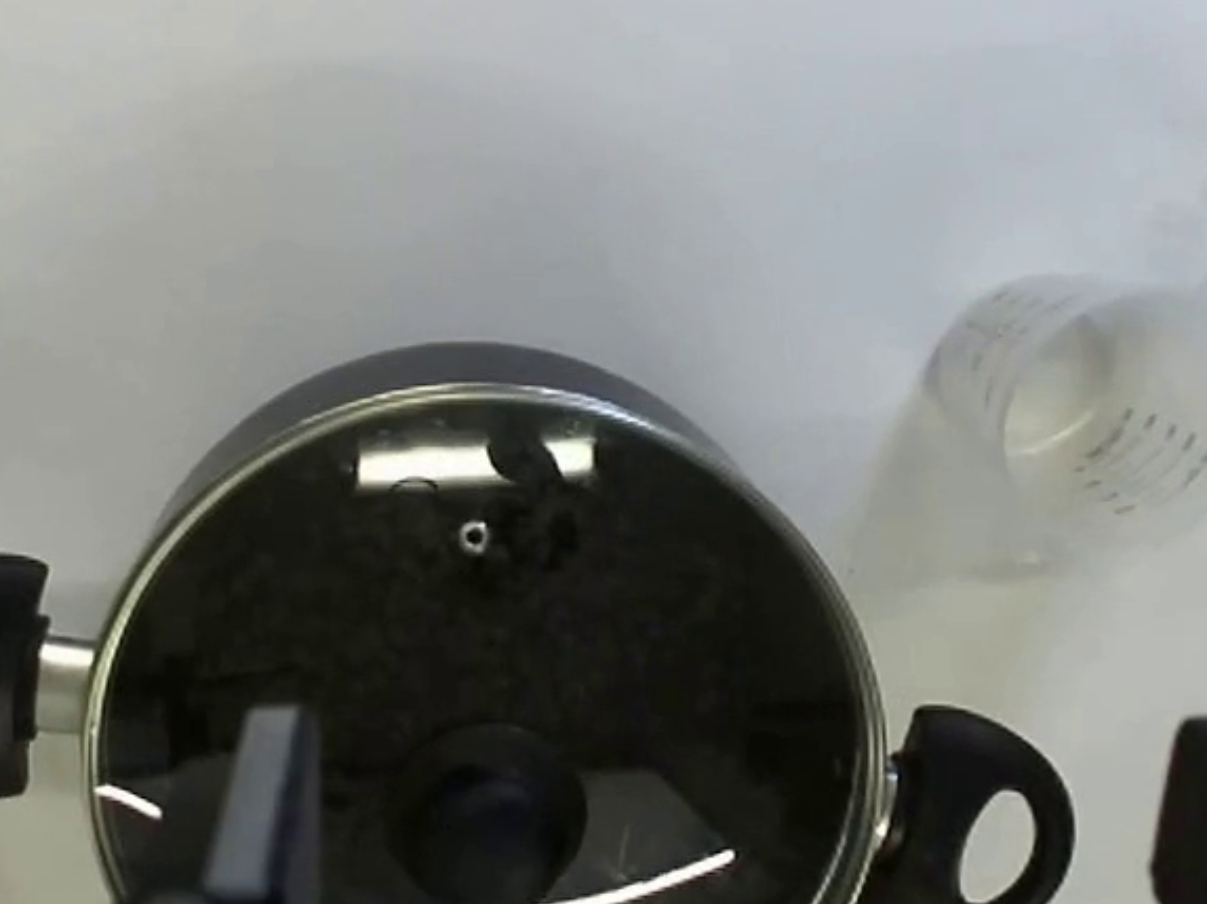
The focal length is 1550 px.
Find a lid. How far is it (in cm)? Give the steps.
Pixel: (540, 888)
Opposite edges: (151, 561), (865, 852)
Apparent size = √((865 - 151)² + (852 - 561)²) = 771 px
True size ≈ 23.7 cm
Depth = focal length × true size / apparent size = 1550 × 23.7 / 771 = 47.6 cm
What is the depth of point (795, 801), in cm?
49.6
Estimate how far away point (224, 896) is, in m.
0.12
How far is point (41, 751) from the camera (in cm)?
59.7
